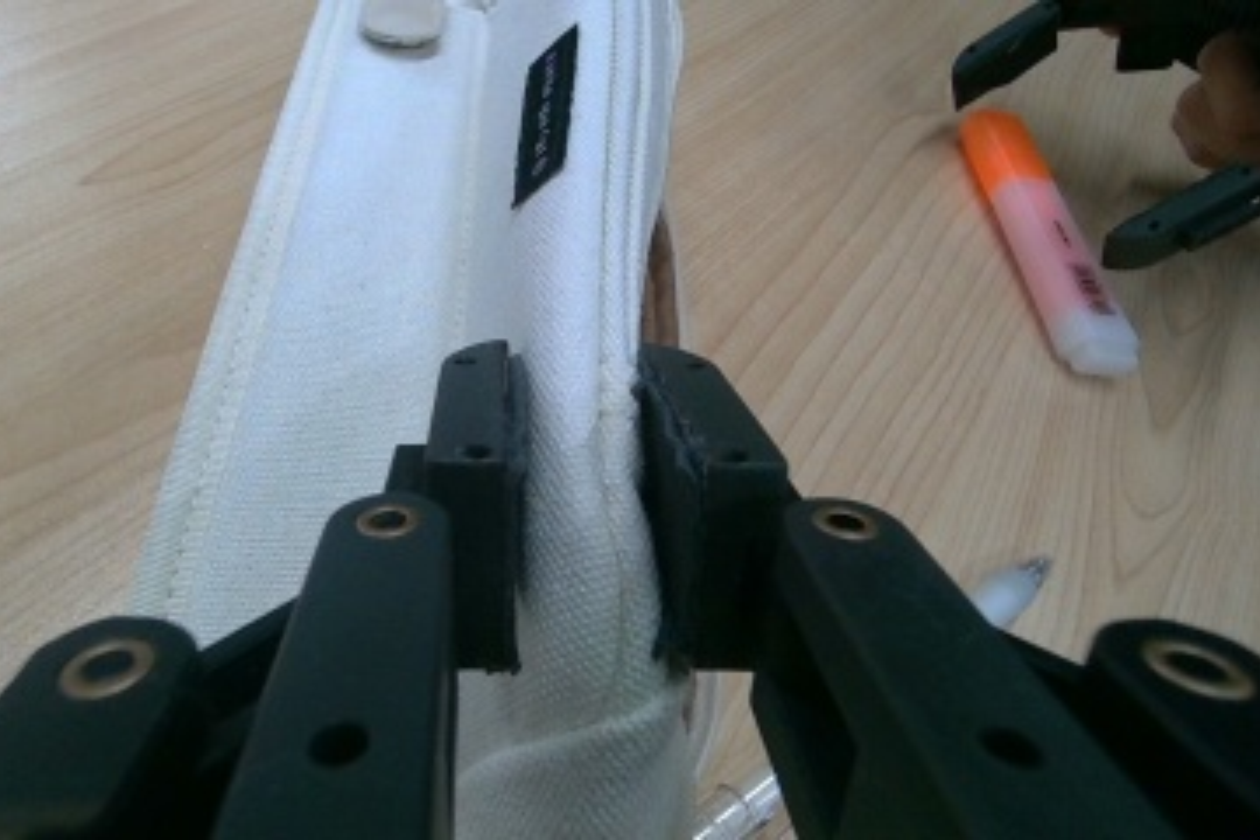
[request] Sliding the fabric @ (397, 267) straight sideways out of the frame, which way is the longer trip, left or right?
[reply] right
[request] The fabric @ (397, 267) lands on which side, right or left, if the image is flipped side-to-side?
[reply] right
